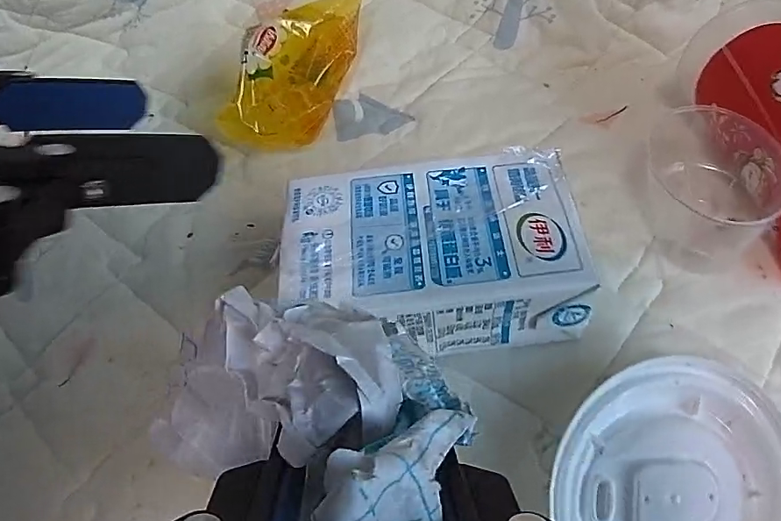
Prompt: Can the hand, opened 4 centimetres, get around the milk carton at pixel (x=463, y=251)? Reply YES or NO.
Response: NO

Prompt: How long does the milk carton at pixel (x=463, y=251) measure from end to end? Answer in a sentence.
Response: At its longest, the milk carton at pixel (x=463, y=251) measures roughly 104 millimetres.

